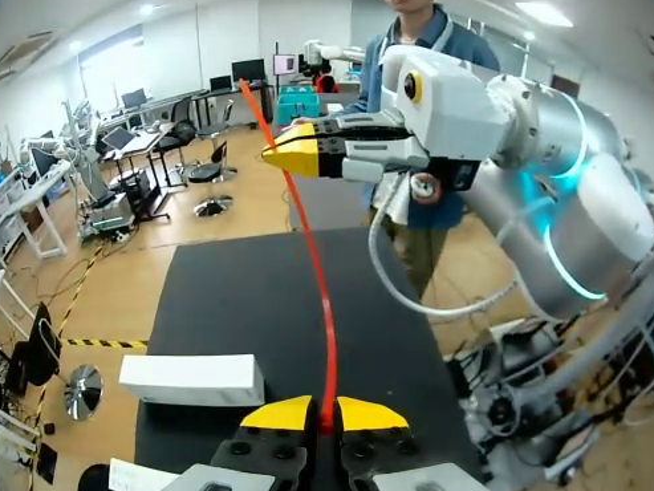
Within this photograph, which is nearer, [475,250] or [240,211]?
[475,250]

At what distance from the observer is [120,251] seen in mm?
1988

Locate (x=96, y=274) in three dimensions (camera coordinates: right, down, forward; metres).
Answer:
(-1.950, 0.171, 1.777)

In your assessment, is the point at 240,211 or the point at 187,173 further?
the point at 187,173

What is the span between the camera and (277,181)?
288.8cm

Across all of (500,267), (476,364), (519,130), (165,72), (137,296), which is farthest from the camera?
(165,72)

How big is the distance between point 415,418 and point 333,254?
501 millimetres

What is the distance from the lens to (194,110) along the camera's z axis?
4.095 meters

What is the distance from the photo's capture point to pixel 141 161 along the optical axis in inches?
141.08

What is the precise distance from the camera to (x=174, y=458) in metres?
0.363

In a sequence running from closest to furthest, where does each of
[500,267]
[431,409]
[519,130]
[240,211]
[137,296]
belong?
[519,130] → [431,409] → [137,296] → [500,267] → [240,211]

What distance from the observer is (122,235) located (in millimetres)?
2103

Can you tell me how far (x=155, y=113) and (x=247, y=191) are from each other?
3.289 m

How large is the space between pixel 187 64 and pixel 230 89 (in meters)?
1.339

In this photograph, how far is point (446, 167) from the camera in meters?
0.225

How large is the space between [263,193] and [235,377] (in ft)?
7.995

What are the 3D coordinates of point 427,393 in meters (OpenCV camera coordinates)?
(0.211, 0.302, 0.498)

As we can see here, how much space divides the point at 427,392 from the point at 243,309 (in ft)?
1.539

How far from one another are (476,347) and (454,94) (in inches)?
51.85

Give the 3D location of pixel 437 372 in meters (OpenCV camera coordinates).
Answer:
(0.242, 0.271, 0.535)

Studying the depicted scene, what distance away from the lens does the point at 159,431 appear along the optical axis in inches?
15.73

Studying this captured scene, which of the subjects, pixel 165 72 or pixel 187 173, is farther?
pixel 165 72

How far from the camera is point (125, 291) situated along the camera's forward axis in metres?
1.662
